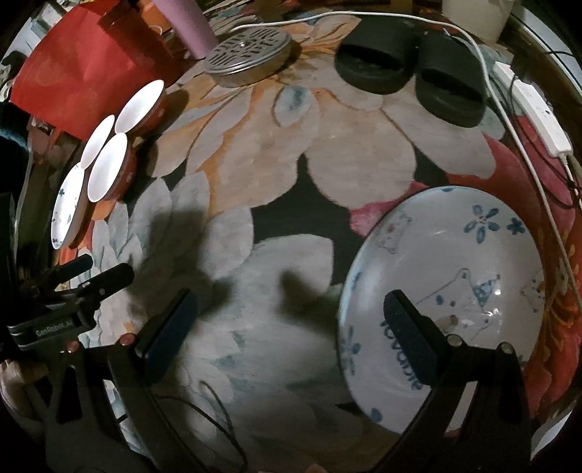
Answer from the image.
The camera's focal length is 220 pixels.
<question>Would you say the spot at (127, 347) lies more than 2.6cm from where the camera is? Write 1 for yes and 0 for no.</question>
<answer>1</answer>
<question>Would you say the spot at (234, 138) lies more than 60cm from where the camera is? Write 1 for yes and 0 for no.</question>
<answer>0</answer>
<question>Would you say the spot at (248, 53) lies more than 10cm from where the camera is? Write 1 for yes and 0 for no.</question>
<answer>1</answer>
